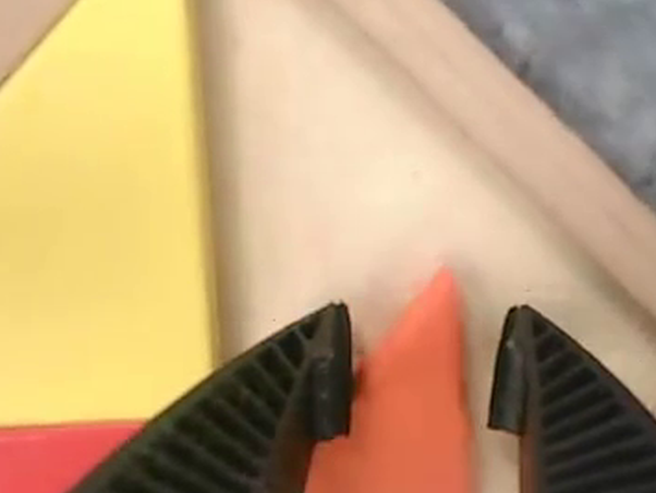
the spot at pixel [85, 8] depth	111 millimeters
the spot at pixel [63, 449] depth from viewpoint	125 millimeters
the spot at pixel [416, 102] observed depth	118 millimeters
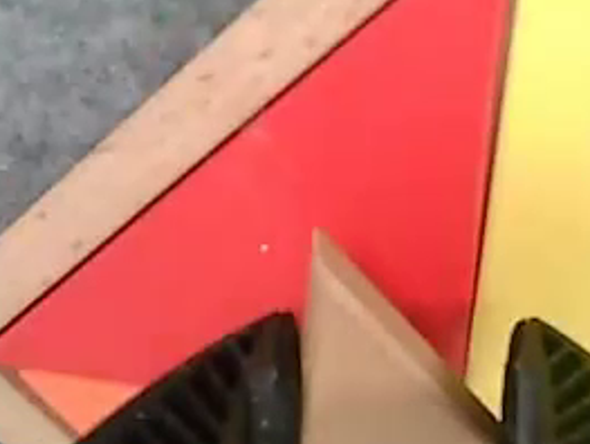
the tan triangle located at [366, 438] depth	121 millimeters
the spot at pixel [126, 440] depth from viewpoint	104 millimeters
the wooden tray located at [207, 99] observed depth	129 millimeters
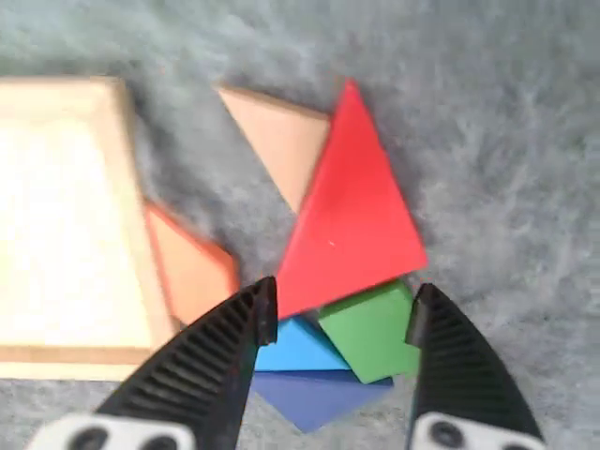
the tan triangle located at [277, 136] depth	130 millimeters
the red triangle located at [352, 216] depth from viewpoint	141 millimeters
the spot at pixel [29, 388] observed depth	204 millimeters
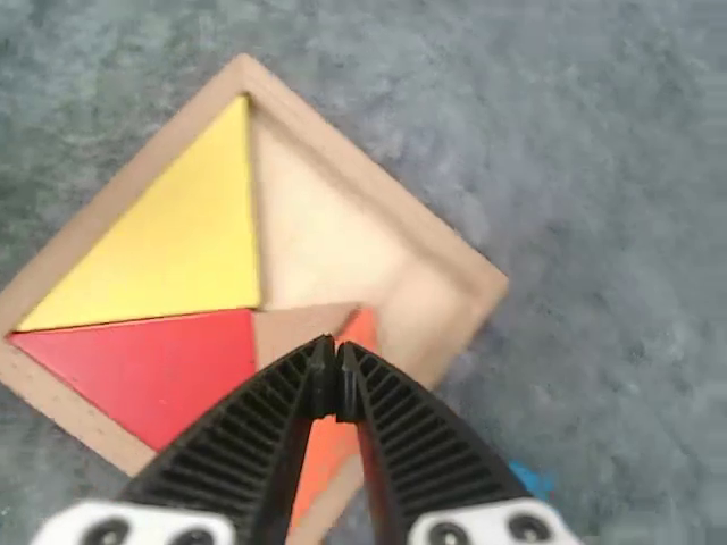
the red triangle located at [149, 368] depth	157 millimeters
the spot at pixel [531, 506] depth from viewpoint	77 millimeters
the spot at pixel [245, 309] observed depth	166 millimeters
